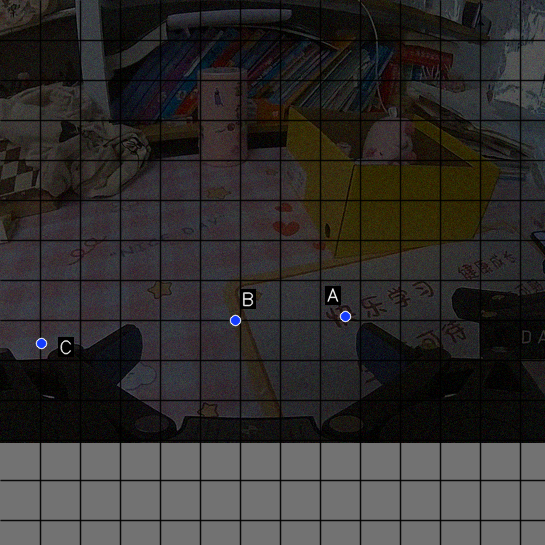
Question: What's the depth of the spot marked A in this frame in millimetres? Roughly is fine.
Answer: 313 millimeters

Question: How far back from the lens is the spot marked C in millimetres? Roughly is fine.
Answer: 249 millimeters

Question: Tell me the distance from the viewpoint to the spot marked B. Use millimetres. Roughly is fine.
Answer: 301 millimeters

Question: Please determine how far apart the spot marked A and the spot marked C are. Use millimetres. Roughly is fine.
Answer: 304 millimeters

